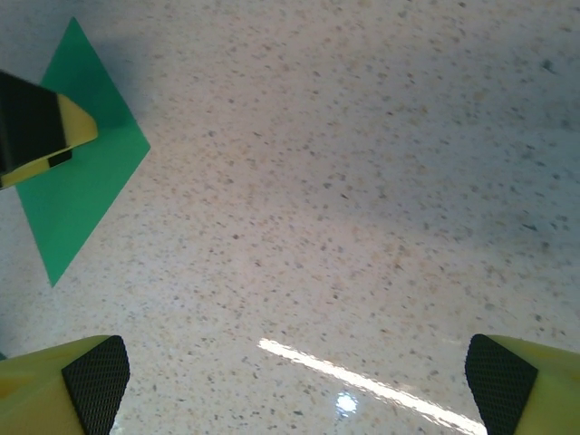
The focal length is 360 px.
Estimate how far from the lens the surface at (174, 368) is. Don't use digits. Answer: Twenty-six centimetres
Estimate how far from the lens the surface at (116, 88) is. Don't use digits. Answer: Thirty centimetres
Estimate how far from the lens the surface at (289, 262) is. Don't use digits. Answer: Twenty-one centimetres
